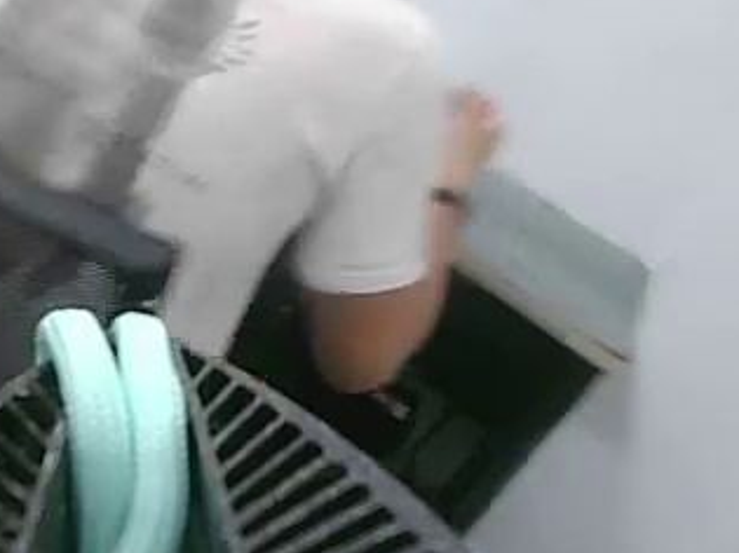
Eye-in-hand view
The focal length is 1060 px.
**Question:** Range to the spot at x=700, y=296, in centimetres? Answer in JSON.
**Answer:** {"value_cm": 194.8}

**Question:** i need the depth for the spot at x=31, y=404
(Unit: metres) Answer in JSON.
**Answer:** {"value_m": 0.117}

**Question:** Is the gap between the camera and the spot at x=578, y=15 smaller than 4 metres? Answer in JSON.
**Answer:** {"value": true}

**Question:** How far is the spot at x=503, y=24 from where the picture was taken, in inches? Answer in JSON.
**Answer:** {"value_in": 79.2}

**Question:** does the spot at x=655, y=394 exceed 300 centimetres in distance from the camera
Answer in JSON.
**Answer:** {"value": false}

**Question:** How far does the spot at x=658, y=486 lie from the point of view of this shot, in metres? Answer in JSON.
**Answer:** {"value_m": 1.889}

